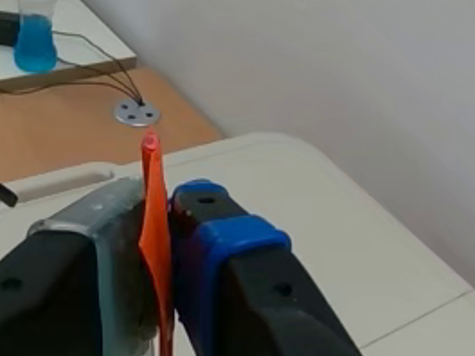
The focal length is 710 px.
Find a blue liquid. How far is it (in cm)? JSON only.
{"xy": [35, 53], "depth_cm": 112.6}
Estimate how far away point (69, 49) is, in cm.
119.2
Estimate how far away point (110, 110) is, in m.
1.106
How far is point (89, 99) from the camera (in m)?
1.117
